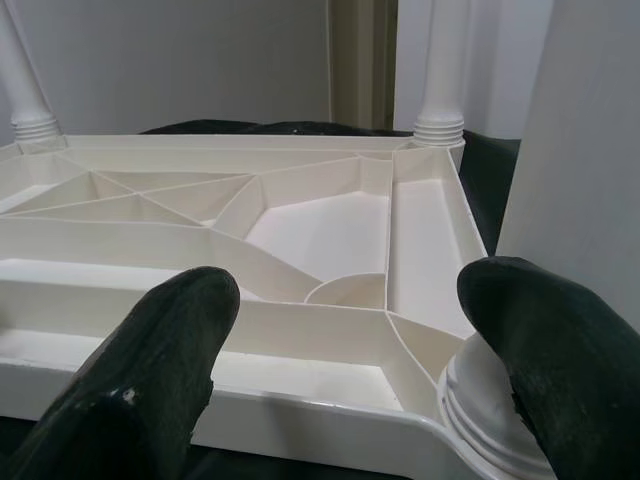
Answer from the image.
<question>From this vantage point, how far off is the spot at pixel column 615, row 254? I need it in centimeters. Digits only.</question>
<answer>8</answer>
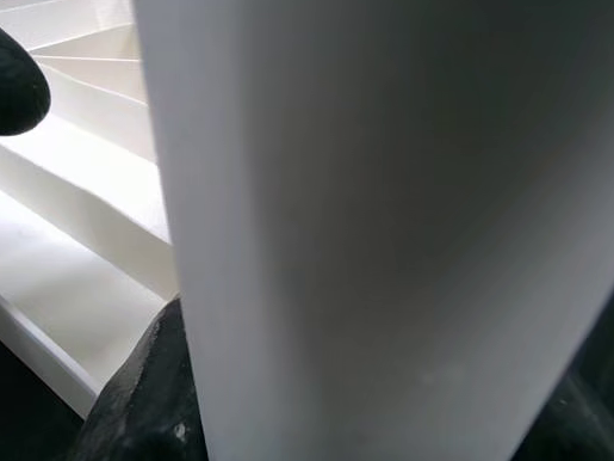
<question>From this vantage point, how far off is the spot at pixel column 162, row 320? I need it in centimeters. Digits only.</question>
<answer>7</answer>
